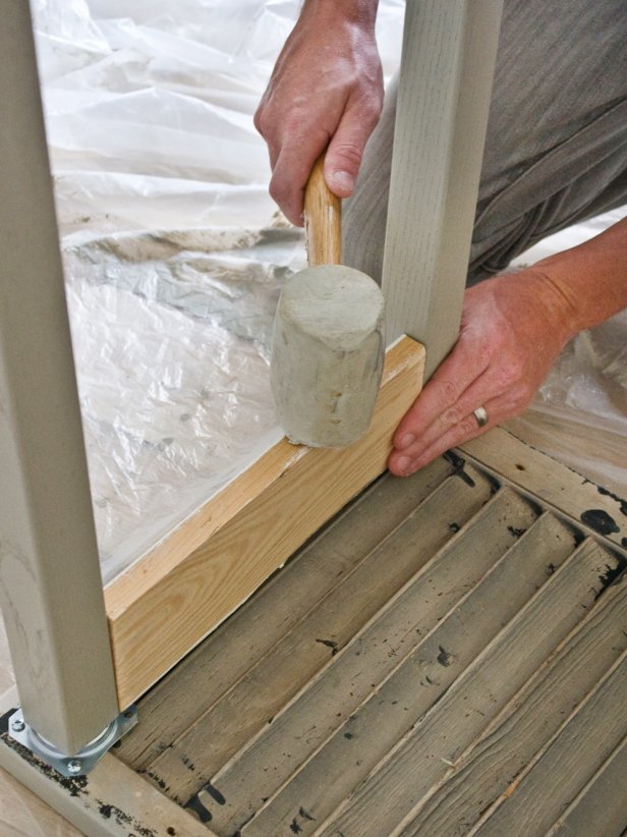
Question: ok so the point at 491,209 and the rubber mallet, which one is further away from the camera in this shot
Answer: the point at 491,209

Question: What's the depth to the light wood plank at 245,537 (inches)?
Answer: roughly 42.3 in

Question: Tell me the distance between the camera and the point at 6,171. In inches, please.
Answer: roughly 31.0 in

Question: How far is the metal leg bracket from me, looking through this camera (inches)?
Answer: roughly 41.3 in

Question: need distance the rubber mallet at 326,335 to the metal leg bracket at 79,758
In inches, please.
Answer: roughly 13.3 in

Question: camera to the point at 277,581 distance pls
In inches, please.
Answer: roughly 45.8 in

